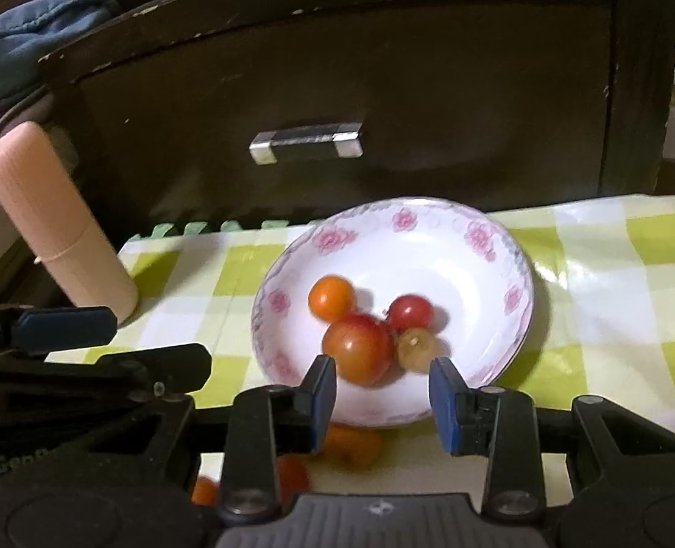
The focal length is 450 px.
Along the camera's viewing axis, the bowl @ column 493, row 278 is 0.296 m out.
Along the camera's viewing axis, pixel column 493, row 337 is 0.267 m out.
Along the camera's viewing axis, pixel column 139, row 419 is 0.083 m out.
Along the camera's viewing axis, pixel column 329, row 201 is 0.395 m out.
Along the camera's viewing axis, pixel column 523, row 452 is 0.069 m out.
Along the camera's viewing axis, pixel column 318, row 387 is 0.117 m out.
